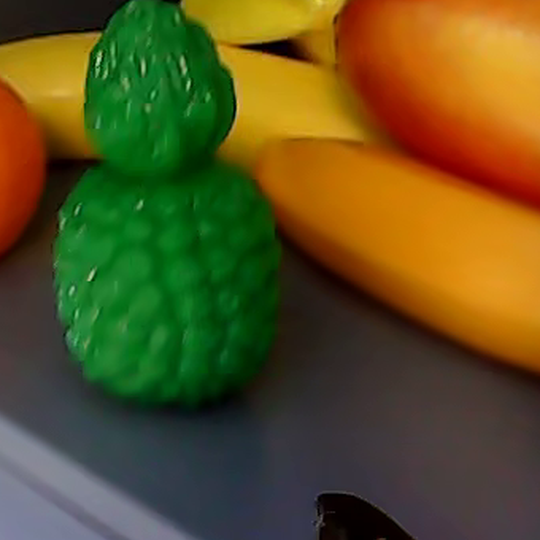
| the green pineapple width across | 3 centimeters |
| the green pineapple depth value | 17 centimeters |
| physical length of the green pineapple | 7 centimeters |
